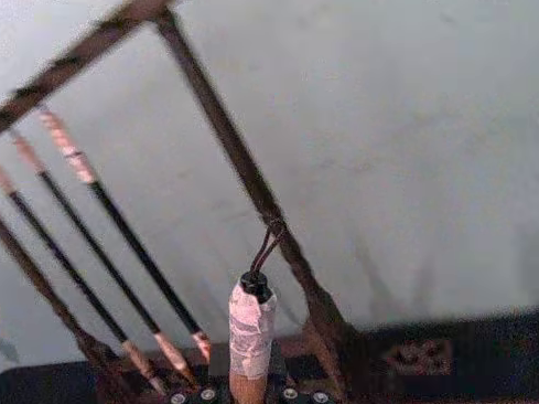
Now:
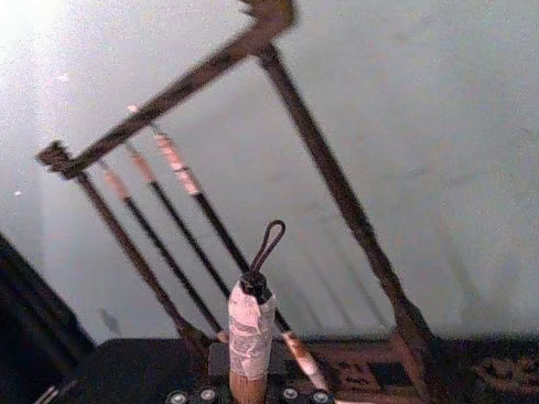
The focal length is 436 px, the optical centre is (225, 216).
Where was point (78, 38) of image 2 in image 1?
out of view
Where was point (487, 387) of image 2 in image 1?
[396, 374]
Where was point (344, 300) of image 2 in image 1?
hidden
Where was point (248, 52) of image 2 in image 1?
[143, 17]
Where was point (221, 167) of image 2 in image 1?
[123, 165]
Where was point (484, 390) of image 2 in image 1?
[394, 376]
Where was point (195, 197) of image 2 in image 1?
[91, 185]
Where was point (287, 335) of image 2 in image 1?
[197, 336]
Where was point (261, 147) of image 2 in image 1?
[166, 141]
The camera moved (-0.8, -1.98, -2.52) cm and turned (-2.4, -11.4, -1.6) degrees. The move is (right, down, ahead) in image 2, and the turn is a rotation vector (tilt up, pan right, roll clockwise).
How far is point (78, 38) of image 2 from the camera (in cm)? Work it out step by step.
Same point in image 1: out of view, so can't triangulate
Estimated depth ≈ 49.6 cm
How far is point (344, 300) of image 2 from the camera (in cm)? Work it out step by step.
Same point in image 1: hidden, so can't triangulate
Estimated depth ≈ 50.3 cm
